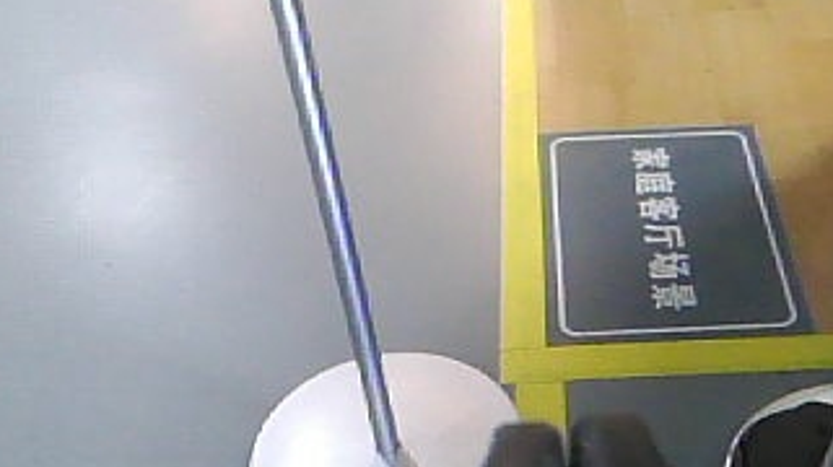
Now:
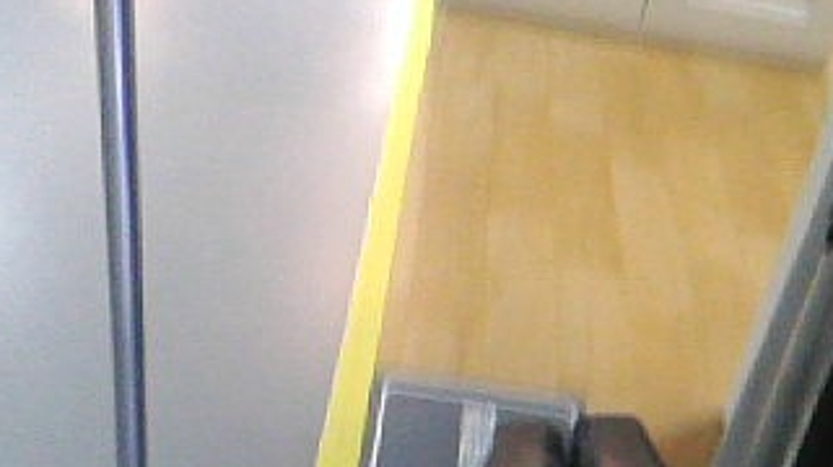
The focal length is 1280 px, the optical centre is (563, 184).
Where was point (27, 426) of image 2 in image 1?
[225, 230]
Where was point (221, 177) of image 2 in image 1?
[354, 0]
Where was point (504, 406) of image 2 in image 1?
[673, 142]
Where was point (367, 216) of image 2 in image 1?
[501, 6]
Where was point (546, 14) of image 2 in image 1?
out of view
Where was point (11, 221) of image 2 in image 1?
[168, 70]
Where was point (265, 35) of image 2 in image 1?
out of view
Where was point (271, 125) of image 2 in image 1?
out of view
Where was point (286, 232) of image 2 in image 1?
[426, 33]
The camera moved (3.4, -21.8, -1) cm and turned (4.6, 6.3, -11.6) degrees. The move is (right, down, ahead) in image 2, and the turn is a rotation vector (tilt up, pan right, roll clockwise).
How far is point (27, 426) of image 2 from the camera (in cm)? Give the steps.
Same point in image 1: (225, 230)
Lens distortion: small
Corrected for the turn = (225, 230) rotated by (-4.6, -6.3, 11.6) degrees = (55, 250)
Shift in y = 250 - 426 = -176 px
Pixels from centre = 250 - 184 = 66 px
Depth = (focal length * move down - pixels from centre * move ahead) / shift = (1280 * (-21.8) - 66 * (-1)) / (-176) = (-27904 - (-66)) / (-176) = -27838 / (-176) = 158.2 cm
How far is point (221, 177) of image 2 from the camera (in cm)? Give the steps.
Same point in image 1: (354, 0)
Lens distortion: small
Corrected for the turn = (354, 0) rotated by (-4.6, -6.3, 11.6) degrees = (242, 47)
Shift in y = 47 - 177 = -130 px
Pixels from centre = 47 - 184 = -137 px
Depth = (focal length * move down - pixels from centre * move ahead) / shift = (1280 * (-21.8) - (-137) * (-1)) / (-130) = (-27904 - 137) / (-130) = -28041 / (-130) = 215.7 cm
